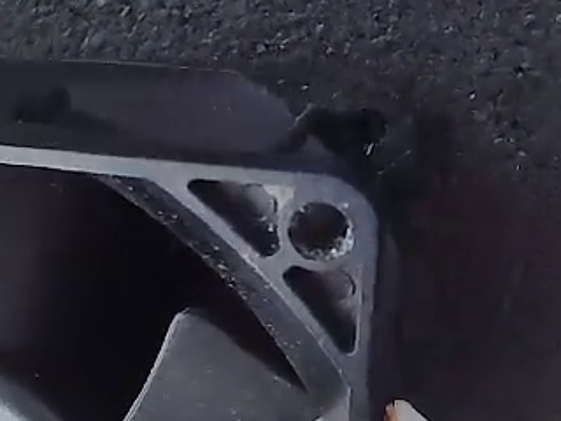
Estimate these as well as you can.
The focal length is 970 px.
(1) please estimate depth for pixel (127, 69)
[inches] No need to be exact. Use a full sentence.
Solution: Pixel (127, 69) appears at a camera distance of 4 inches.
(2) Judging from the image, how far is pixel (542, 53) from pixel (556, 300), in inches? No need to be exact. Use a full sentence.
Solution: The vector from pixel (542, 53) to pixel (556, 300) has a length of 1 inch.
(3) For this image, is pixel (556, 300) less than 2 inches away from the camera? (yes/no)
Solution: No
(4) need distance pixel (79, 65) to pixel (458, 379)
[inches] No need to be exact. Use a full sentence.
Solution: The vector from pixel (79, 65) to pixel (458, 379) has a length of 2 inches.
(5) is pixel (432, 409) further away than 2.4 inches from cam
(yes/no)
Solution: Yes
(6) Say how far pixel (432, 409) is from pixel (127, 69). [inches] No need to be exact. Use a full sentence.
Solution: The vector from pixel (432, 409) to pixel (127, 69) has a length of 2 inches.
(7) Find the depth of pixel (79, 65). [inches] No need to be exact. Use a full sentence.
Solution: From the lens, pixel (79, 65) is about 4 inches away.
